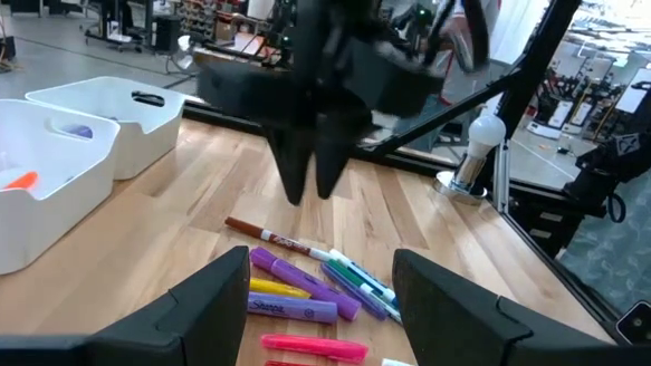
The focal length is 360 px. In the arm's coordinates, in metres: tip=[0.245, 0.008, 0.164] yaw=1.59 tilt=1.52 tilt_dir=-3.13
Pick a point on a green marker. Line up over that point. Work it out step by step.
Green marker: at (334, 262)
Where the gripper would land: below the picture
Error right in the picture ~ 0.062 m
Error up in the picture ~ 0.243 m
Picture right, in the arm's axes = (cos(yaw), sin(yaw)) = (cos(1.59), sin(1.59)) = (-0.019, 1.000)
Picture up, in the arm's axes = (-sin(yaw), cos(yaw)) = (-1.000, -0.019)
Move = error right * picture right + error up * picture up = 0.062 * (-0.019, 1.000) + 0.243 * (-1.000, -0.019) = (-0.244, 0.057) m
Goal = tip + move = (0.245, 0.008) + (-0.244, 0.057) = (0.001, 0.065) m
Length of the move = sqrt((-0.244)**2 + 0.057**2) = 0.251 m
Lined up before moving (within 0.02 m)? 0.251 >= 0.02, so no
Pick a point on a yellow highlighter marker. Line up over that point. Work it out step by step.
Yellow highlighter marker: at (262, 286)
Where the gripper would land: below the picture
Error right in the picture ~ -0.010 m
Error up in the picture ~ 0.185 m
Picture right, in the arm's axes = (cos(yaw), sin(yaw)) = (cos(1.59), sin(1.59)) = (-0.019, 1.000)
Picture up, in the arm's axes = (-sin(yaw), cos(yaw)) = (-1.000, -0.019)
Move = error right * picture right + error up * picture up = -0.010 * (-0.019, 1.000) + 0.185 * (-1.000, -0.019) = (-0.185, -0.014) m
Goal = tip + move = (0.245, 0.008) + (-0.185, -0.014) = (0.060, -0.006) m
Length of the move = sqrt((-0.185)**2 + (-0.014)**2) = 0.186 m
Lined up before moving (within 0.02 m)? 0.186 >= 0.02, so no
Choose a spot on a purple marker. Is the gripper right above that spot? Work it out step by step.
Purple marker: at (265, 260)
Where the gripper would land: below the picture
Error right in the picture ~ -0.013 m
Error up in the picture ~ 0.221 m
Picture right, in the arm's axes = (cos(yaw), sin(yaw)) = (cos(1.59), sin(1.59)) = (-0.019, 1.000)
Picture up, in the arm's axes = (-sin(yaw), cos(yaw)) = (-1.000, -0.019)
Move = error right * picture right + error up * picture up = -0.013 * (-0.019, 1.000) + 0.221 * (-1.000, -0.019) = (-0.221, -0.017) m
Goal = tip + move = (0.245, 0.008) + (-0.221, -0.017) = (0.024, -0.009) m
Length of the move = sqrt((-0.221)**2 + (-0.017)**2) = 0.222 m
Lined up (within 0.02 m)? 0.222 >= 0.02, so no
